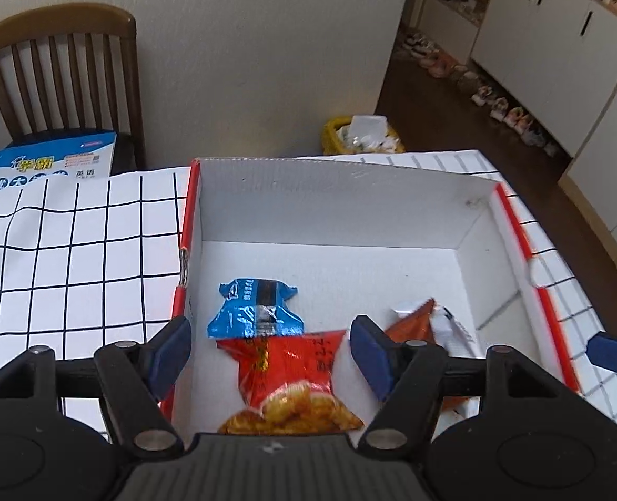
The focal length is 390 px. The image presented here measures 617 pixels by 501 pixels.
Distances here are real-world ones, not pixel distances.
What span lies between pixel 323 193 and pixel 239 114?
2.971 feet

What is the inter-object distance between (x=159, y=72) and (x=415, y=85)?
1.69 metres

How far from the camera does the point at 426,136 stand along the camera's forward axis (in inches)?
72.52

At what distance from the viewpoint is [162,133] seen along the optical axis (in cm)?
107.6

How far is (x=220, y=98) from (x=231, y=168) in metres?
0.87

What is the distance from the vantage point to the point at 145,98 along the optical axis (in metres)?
0.96

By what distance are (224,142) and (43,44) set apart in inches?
25.30

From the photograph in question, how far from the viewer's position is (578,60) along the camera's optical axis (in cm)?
143.4

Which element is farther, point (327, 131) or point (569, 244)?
point (569, 244)

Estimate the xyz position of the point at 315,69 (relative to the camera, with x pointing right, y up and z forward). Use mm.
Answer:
(29, 536, 1083)

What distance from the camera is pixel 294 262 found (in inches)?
14.58

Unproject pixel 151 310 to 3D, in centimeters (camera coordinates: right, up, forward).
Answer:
(-13.4, -5.4, 31.9)

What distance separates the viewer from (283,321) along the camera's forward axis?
0.907 feet

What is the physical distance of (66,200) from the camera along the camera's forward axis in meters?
0.36

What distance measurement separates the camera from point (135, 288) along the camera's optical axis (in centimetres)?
32.7

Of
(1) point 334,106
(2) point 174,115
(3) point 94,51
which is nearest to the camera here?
(3) point 94,51

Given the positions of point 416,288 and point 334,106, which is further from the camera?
point 334,106

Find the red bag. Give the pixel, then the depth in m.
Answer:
(286, 374), 0.247 m
